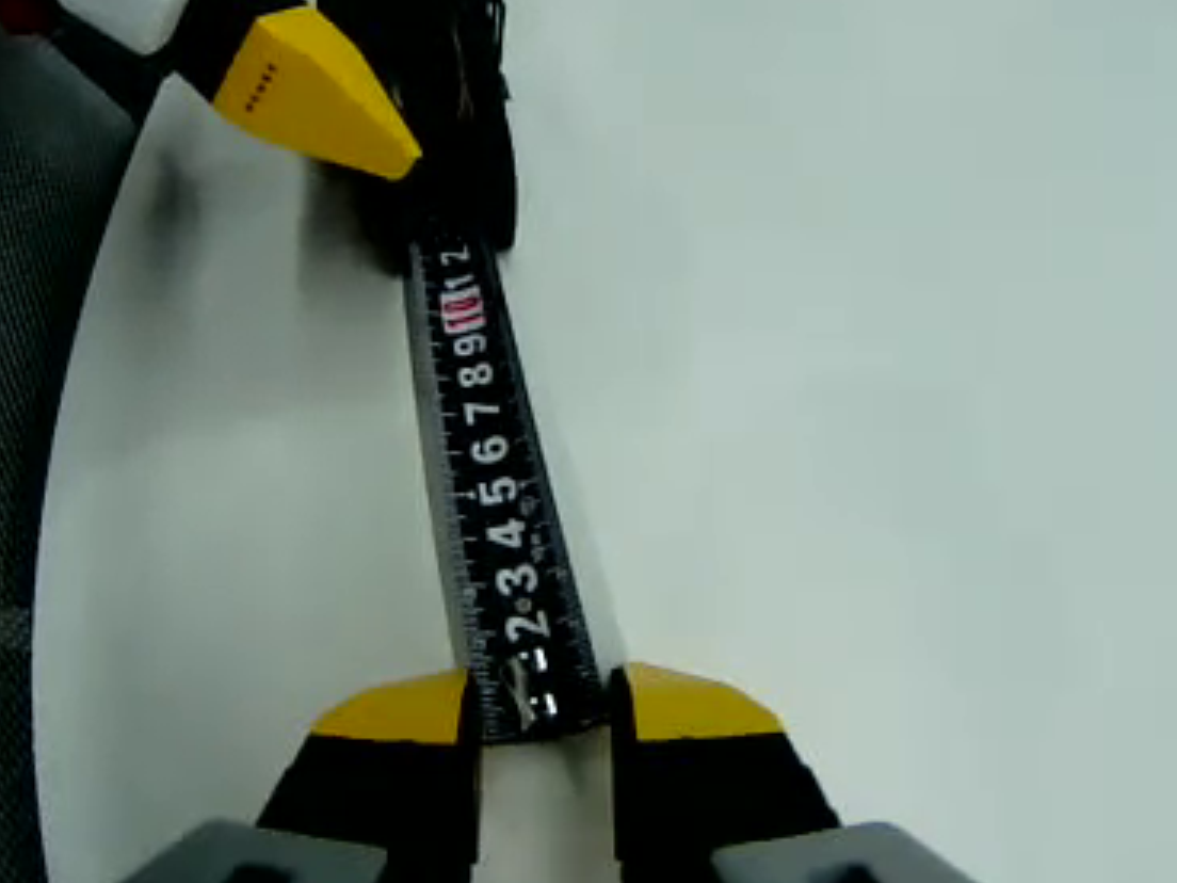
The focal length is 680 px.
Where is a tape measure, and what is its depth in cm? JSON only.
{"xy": [516, 609], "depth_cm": 12.4}
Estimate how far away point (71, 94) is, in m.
0.244
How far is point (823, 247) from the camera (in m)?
0.192
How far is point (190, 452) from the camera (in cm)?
16.6
